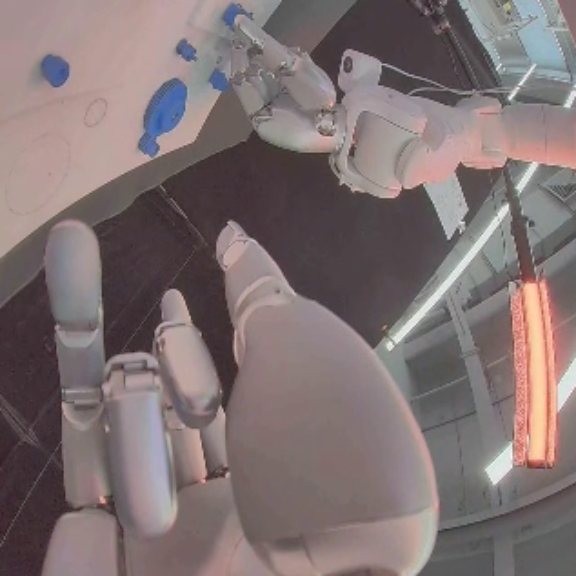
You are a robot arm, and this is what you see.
Question: the depth at the spot at (104, 100) in cm? Format: JSON
Answer: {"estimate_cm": 14.7}

Question: please estimate depth for the spot at (222, 326)
(in cm) Format: JSON
Answer: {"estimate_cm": 89.7}

Question: In three-dimensional space, how far apart are the spot at (200, 233) and the spot at (68, 111) in cm? Format: JSON
Answer: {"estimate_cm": 85.0}

Question: Let me know the depth of the spot at (456, 280). (in cm) Format: JSON
Answer: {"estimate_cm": 250.6}

